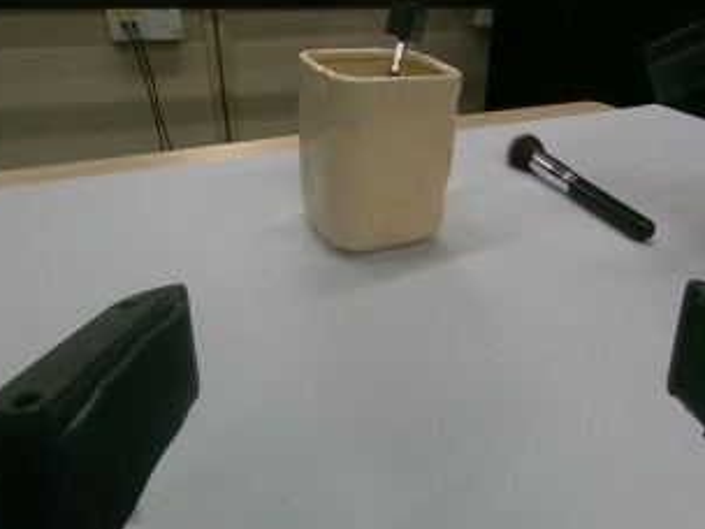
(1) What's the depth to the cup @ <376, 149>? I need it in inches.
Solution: around 10.9 in
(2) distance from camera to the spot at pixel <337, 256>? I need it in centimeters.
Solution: around 31.9 cm
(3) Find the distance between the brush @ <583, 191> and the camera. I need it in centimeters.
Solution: around 38.5 cm
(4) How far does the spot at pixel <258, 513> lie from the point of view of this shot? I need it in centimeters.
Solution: around 17.6 cm
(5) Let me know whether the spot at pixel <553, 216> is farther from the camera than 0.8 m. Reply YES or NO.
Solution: NO
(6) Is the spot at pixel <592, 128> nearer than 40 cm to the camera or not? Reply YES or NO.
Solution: NO
